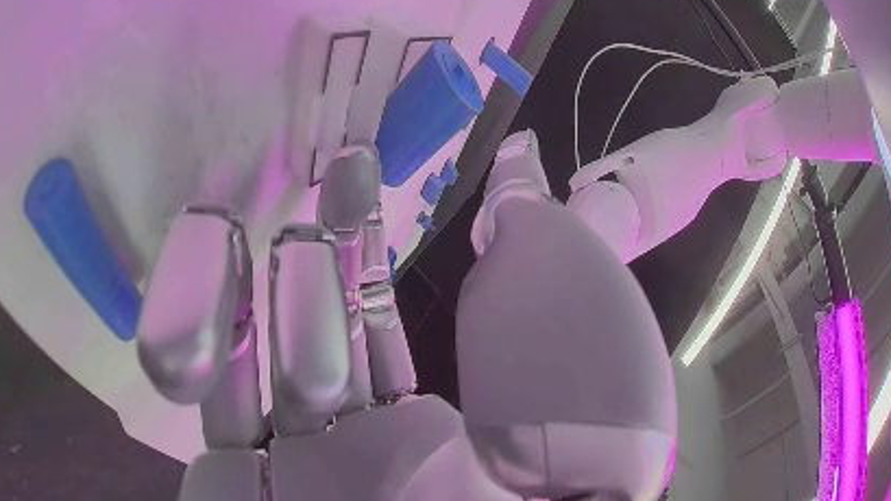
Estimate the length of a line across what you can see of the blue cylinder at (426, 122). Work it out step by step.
Real size: about 3.1 cm
Opposite edges: (394, 90), (446, 142)
Size in pixels = sqrt((446 - 394)^2 + (142 - 90)^2) = 74 px
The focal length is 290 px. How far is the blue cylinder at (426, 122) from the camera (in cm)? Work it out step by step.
Distance = focal length * real size / size in pixels = 290 * 3.1 / 74 = 12.1 cm
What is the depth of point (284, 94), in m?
0.095
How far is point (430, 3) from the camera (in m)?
0.136
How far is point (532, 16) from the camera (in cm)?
31.6
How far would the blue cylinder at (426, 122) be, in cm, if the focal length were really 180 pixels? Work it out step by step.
Distance = focal length * real size / size in pixels = 180 * 3.1 / 74 = 7.5 cm
